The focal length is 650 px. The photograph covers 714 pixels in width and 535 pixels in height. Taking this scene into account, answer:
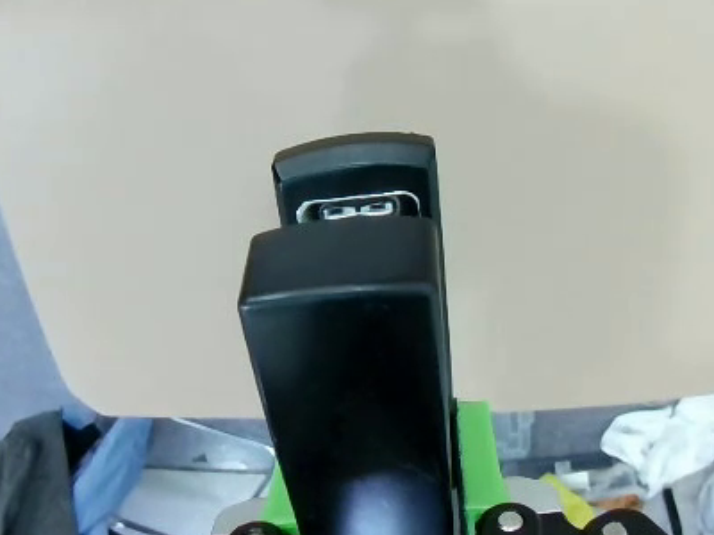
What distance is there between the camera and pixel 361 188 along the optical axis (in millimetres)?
118

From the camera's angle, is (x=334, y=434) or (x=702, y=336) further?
(x=702, y=336)

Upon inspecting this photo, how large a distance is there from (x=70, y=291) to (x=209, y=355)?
11.3cm

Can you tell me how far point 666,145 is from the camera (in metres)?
0.336

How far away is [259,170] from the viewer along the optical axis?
37.7 centimetres

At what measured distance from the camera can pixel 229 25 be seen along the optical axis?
1.120 feet

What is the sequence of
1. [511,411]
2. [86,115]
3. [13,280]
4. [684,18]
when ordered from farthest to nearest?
1. [13,280]
2. [511,411]
3. [86,115]
4. [684,18]

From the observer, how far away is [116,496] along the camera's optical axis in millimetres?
1542

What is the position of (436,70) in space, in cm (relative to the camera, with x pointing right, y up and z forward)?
(4.4, 10.6, 33.8)

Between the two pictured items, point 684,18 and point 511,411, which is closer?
point 684,18

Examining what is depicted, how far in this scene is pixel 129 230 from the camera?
40.7 cm

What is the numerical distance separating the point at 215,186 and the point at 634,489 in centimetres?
149.7

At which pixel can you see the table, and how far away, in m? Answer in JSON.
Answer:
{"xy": [432, 11], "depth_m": 0.325}

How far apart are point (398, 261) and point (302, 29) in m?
0.284

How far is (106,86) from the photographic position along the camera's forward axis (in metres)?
0.366

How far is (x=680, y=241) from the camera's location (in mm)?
358

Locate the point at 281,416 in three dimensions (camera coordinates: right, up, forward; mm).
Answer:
(-11, -22, 95)

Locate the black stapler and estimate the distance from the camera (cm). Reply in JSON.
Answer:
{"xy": [357, 389], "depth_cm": 9.2}

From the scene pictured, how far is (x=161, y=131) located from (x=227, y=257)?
0.296 ft
